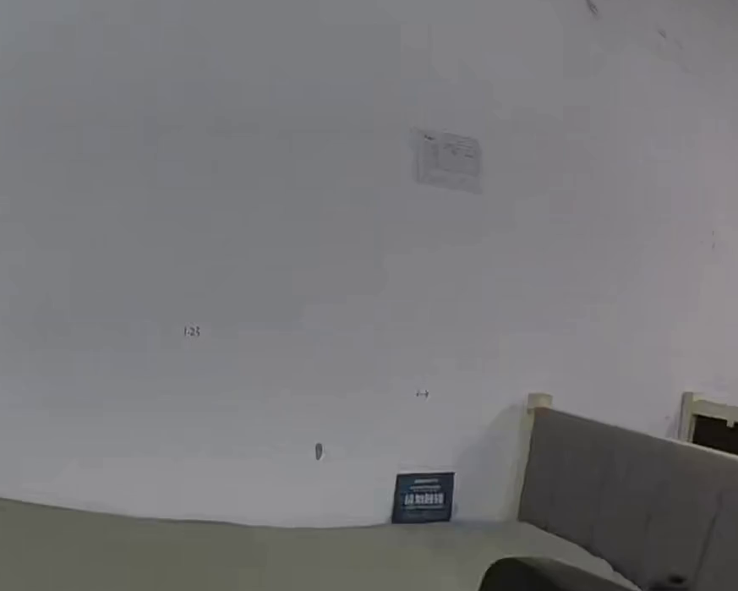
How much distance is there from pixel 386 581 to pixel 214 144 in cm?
107.1

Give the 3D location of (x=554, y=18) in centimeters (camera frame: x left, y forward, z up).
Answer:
(-74.6, 154.7, 98.3)

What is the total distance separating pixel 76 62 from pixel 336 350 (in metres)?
1.034

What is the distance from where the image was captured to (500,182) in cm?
139.0

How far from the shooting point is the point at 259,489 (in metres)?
1.117

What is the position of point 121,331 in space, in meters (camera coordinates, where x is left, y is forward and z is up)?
(0.582, 1.028, -0.085)

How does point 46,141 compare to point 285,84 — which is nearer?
point 46,141

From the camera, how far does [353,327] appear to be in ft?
3.990

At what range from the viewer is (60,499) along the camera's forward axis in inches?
37.28

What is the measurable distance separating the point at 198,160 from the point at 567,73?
1289 millimetres

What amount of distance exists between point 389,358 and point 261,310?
1.149ft

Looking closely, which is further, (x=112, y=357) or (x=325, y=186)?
(x=325, y=186)

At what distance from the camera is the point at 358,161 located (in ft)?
4.099

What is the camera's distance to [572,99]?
1.524m

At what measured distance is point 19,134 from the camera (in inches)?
37.90

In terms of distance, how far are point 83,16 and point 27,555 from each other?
1370 millimetres

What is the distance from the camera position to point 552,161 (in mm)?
1464

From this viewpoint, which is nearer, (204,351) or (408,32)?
(204,351)

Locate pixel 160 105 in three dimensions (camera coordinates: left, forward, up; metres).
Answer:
(0.504, 1.090, 0.501)

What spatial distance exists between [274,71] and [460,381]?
96.4cm

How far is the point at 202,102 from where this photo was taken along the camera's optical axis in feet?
3.694
